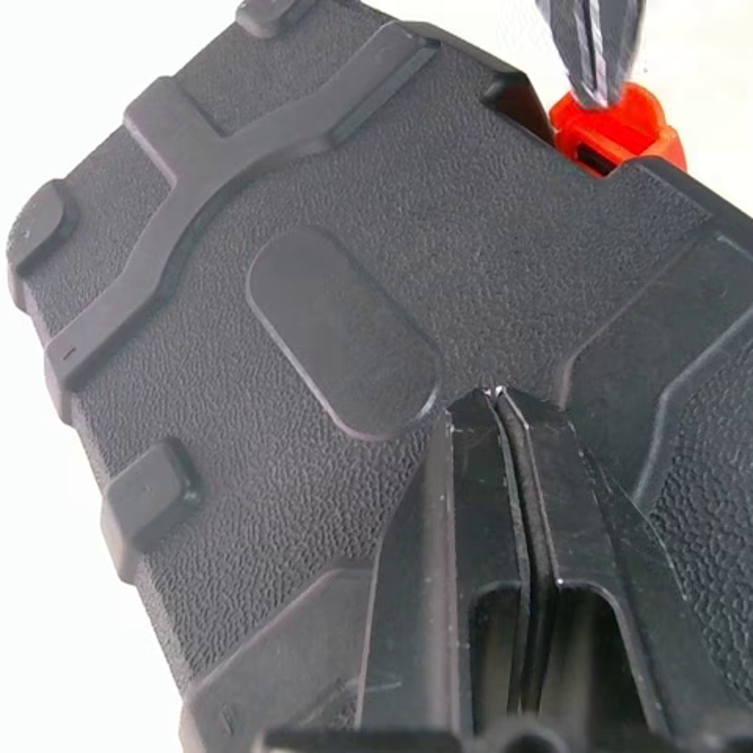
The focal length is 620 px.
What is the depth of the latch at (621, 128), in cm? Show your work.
Real size ≈ 2.2 cm
Opposite edges: (555, 131), (672, 126)
Apparent size = √((672 − 555)² + (131 − 126)²) = 117 px
Depth = focal length × real size / apparent size = 620 × 2.2 / 117 = 11.7 cm
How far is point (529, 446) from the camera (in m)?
0.077
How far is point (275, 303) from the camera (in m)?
0.142
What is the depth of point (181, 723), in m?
0.105
